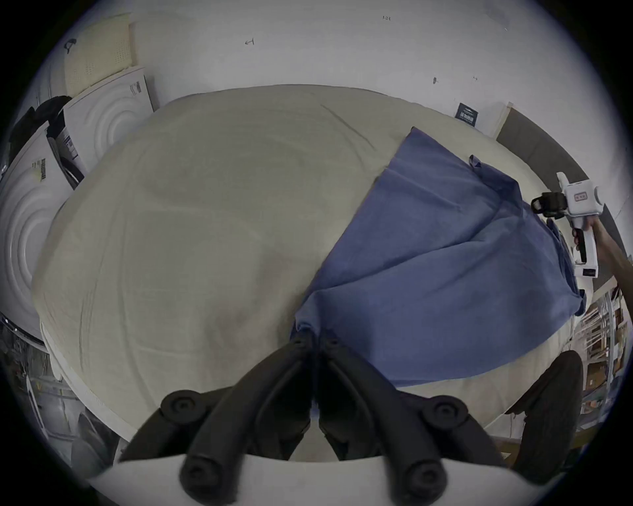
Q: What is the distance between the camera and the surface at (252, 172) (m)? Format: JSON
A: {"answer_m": 0.195}
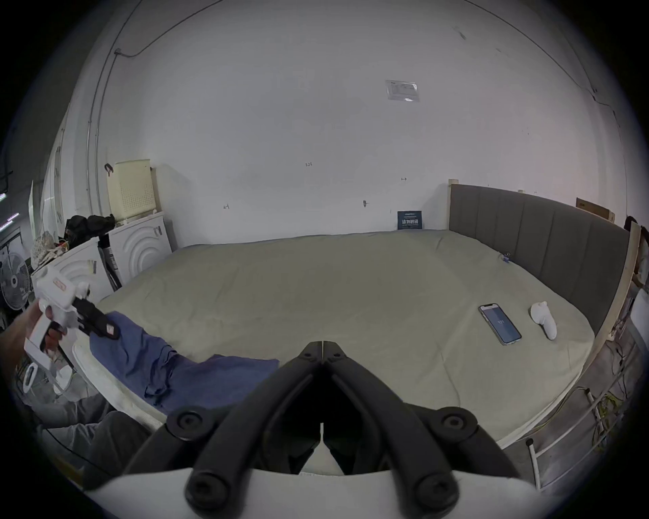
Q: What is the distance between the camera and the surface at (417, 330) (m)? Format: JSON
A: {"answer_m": 0.389}
